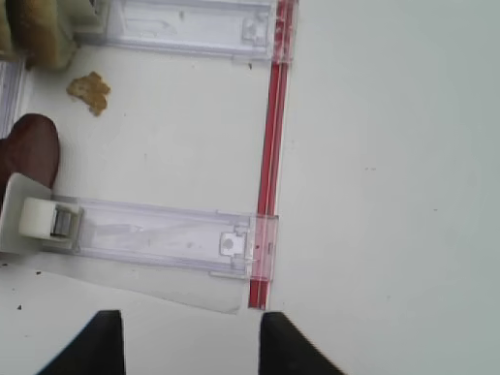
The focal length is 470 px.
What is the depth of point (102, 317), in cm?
11.3
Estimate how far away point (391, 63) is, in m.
0.287
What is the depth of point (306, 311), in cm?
27.3
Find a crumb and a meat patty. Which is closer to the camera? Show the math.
Crumb: at (89, 87), depth ≈ 29.2 cm
Meat patty: at (29, 152), depth ≈ 24.2 cm
Depths: 24.2 < 29.2
Closer to the camera: meat patty
